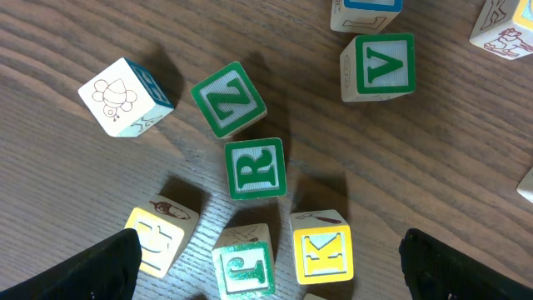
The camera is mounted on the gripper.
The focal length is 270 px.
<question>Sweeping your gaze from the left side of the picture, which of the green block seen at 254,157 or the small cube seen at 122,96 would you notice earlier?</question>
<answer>the small cube</answer>
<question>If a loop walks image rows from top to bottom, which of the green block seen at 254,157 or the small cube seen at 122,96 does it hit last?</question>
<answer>the green block</answer>
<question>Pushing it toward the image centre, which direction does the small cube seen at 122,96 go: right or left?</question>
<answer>right</answer>
